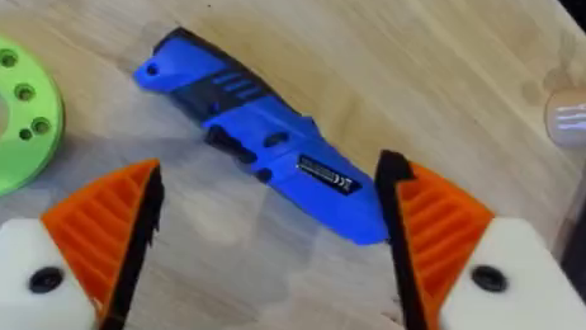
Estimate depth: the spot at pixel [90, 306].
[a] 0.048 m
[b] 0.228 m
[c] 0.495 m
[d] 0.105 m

d

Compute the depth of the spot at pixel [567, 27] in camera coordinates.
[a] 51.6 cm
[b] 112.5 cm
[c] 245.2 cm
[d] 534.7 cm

a

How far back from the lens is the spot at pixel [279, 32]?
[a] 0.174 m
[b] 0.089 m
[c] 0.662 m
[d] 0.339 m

d

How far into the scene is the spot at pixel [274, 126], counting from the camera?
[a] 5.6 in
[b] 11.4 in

b

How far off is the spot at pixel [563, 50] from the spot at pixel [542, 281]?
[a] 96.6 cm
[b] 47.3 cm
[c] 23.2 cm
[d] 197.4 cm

b

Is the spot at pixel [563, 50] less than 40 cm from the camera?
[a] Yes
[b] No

b

